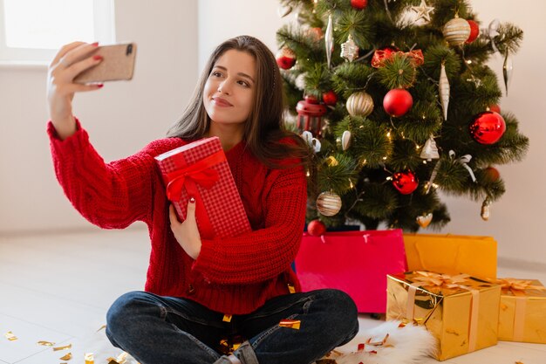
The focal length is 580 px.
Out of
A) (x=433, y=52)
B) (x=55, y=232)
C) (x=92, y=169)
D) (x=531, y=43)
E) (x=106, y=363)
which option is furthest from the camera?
(x=55, y=232)

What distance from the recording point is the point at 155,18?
2562 millimetres

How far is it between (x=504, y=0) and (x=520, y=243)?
851 mm

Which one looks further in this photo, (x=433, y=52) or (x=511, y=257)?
(x=511, y=257)

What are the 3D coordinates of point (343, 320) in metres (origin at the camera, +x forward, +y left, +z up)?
(1.13, -0.14, -0.27)

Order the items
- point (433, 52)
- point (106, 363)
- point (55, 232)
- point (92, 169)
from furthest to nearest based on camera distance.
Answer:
point (55, 232)
point (433, 52)
point (106, 363)
point (92, 169)

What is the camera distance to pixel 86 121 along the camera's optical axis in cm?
248

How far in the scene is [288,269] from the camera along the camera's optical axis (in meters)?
1.28

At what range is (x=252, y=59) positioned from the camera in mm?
1271

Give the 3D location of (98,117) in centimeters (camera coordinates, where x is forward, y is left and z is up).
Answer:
(250, 75, 28)

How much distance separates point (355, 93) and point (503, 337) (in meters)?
0.71

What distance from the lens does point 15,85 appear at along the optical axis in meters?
2.34

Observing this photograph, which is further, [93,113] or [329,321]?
[93,113]

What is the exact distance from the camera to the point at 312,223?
5.10 feet

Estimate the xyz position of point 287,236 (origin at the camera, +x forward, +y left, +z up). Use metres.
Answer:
(1.17, -0.03, -0.11)

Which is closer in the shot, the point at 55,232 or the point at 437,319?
the point at 437,319

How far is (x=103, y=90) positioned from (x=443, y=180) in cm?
156

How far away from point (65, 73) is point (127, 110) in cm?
173

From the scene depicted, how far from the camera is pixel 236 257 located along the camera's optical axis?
1111mm

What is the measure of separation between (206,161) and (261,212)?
21cm

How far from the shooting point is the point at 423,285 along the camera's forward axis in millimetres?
1368

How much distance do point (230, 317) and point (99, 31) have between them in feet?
5.82

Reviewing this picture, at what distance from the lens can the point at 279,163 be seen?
48.9 inches
